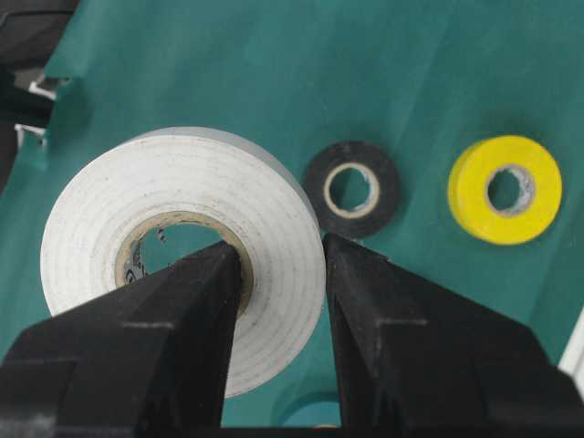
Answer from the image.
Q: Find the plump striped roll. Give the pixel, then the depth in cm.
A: There isn't a plump striped roll in this view.
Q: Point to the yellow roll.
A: (506, 190)
